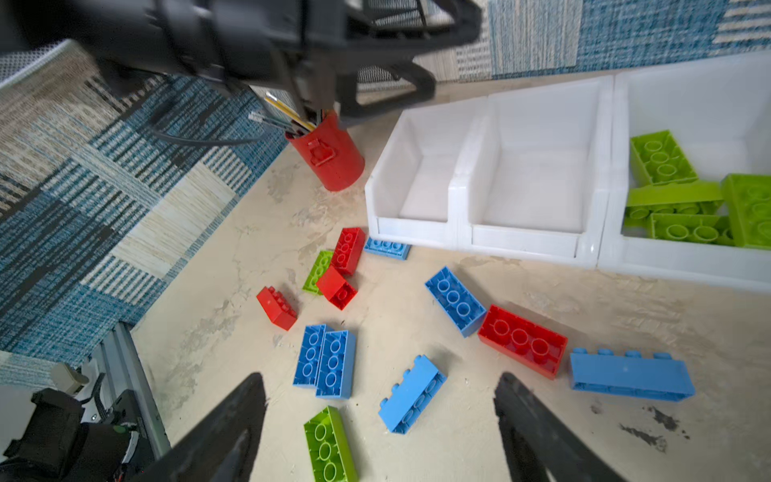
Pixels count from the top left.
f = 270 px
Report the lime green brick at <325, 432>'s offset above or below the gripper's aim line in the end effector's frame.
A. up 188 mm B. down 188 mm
B. down 188 mm

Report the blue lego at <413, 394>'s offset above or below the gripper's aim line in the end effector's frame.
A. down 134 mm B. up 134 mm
A. down 134 mm

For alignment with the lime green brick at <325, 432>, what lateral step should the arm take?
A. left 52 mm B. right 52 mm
A. left 52 mm

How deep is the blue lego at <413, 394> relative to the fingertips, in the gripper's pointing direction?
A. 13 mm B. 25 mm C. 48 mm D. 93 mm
D. 93 mm

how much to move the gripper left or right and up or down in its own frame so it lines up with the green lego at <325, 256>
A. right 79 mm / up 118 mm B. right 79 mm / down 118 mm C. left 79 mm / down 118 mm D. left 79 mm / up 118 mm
C. left 79 mm / down 118 mm

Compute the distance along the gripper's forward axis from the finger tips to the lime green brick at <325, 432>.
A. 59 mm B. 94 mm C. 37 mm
B. 94 mm

